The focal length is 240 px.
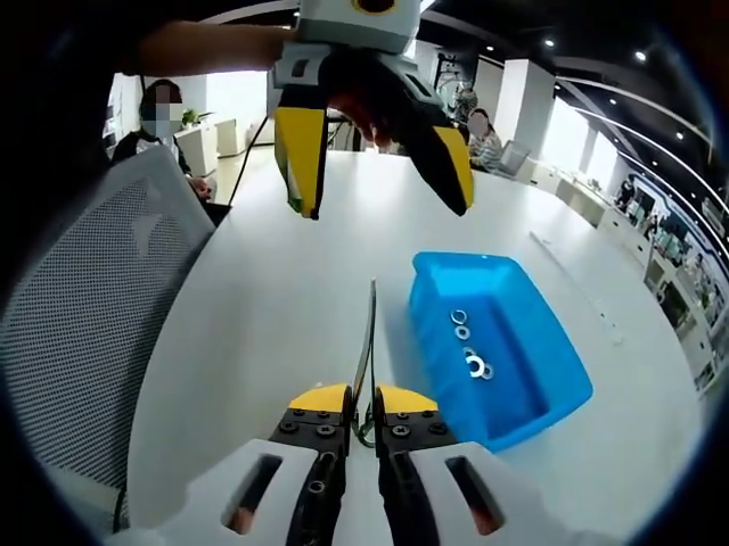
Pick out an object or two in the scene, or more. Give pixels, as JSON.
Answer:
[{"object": "tweezers", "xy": [370, 342]}]

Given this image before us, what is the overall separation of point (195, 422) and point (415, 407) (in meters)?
0.156

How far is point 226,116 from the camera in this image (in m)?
2.926

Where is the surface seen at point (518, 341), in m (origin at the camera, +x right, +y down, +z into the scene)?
(0.152, 0.064, 0.199)

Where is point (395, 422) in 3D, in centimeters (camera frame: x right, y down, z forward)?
(1.0, 5.1, 7.3)

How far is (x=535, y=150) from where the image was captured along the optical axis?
9.953ft

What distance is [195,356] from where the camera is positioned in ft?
0.515

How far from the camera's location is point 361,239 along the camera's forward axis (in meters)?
0.309

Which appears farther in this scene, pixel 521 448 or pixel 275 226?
pixel 275 226

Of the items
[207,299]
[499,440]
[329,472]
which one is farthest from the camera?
[207,299]

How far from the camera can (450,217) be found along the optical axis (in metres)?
0.397

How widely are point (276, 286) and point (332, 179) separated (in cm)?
33.1

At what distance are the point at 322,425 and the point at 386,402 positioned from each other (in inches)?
1.23

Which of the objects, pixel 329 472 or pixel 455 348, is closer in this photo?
pixel 329 472

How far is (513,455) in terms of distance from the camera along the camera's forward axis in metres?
0.120

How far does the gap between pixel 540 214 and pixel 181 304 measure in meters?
0.789

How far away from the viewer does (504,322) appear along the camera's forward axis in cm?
22.0

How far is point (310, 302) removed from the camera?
0.724ft
